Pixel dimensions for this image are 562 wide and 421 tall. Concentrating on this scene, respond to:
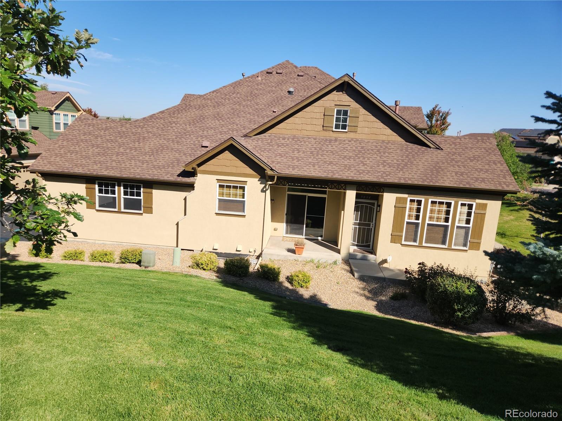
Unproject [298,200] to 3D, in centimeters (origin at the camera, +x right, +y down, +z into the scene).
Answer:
(87, -52, 1759)

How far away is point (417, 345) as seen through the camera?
26.8 feet

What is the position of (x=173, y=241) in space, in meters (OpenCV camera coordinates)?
(-5.01, 1.43, 16.31)

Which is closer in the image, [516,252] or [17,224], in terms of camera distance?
[17,224]

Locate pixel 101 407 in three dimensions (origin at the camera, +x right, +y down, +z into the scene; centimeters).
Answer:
(-239, 262, 466)

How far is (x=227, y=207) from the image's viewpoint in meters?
15.7

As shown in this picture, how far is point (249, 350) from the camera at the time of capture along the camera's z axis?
22.0 ft

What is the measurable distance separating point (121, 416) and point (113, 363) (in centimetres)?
133

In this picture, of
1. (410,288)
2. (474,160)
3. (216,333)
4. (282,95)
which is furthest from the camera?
(282,95)

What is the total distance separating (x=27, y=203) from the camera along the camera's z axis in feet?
17.8

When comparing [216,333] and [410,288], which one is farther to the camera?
[410,288]

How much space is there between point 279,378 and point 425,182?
11.4 metres

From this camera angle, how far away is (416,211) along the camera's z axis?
1517 cm

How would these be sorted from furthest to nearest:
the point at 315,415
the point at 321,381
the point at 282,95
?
the point at 282,95, the point at 321,381, the point at 315,415

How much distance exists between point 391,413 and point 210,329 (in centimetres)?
404

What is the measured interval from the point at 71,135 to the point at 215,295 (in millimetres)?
13274

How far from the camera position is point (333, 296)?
12.7 m

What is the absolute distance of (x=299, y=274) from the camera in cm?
1316

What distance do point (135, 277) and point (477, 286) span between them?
1074 cm

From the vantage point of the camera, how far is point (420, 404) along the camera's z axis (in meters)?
5.27

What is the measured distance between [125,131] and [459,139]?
17.1m

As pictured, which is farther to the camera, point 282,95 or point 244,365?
point 282,95

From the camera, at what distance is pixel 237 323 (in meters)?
8.12
